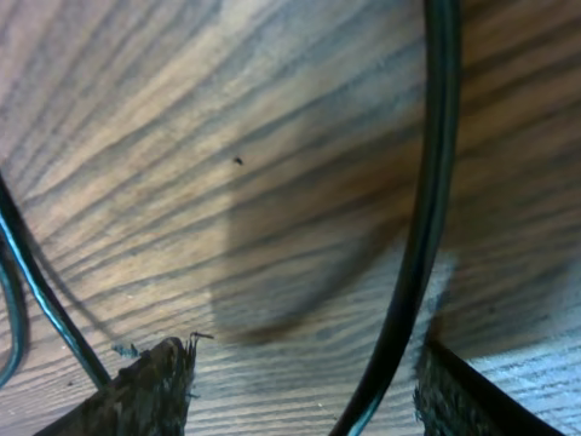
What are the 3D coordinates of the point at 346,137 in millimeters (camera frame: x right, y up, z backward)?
(11, 16, -77)

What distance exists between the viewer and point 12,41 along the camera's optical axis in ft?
0.31

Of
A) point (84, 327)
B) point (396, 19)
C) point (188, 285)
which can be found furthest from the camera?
point (84, 327)

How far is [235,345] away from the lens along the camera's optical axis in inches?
4.66

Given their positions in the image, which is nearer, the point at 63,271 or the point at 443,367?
the point at 443,367

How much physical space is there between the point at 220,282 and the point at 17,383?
0.14m

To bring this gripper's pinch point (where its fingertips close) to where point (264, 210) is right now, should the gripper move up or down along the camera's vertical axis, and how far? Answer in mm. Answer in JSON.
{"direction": "up", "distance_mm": 36}

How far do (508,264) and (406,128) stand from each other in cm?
3.5

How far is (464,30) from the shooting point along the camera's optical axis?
62 mm

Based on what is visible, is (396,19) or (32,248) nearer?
(396,19)

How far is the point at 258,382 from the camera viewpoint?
0.12 meters

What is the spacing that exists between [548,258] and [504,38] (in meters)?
0.04

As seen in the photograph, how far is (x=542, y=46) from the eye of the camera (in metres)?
0.06

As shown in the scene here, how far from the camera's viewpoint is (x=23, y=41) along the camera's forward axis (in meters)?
0.09

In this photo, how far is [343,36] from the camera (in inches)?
2.71

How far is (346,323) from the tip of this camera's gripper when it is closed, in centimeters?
1.3

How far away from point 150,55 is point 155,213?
40 mm

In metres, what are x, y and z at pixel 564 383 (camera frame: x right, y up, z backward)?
(0.063, -0.038, -0.086)

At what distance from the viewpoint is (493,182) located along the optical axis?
7.1cm

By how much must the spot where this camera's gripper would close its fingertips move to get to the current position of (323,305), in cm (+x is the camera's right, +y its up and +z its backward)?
(0.4, 1.2, -0.5)

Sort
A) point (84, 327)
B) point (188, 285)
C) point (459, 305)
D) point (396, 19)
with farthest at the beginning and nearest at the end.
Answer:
point (84, 327), point (188, 285), point (459, 305), point (396, 19)

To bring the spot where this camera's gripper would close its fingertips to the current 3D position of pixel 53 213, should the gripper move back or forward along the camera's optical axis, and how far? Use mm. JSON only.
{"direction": "forward", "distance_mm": 24}

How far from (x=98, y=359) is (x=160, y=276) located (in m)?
0.06

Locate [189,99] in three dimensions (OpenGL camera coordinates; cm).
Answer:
(-2.2, 2.5, -8.6)

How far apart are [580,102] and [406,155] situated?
0.096 ft

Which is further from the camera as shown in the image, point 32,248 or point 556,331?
point 32,248

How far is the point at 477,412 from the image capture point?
2.48 inches
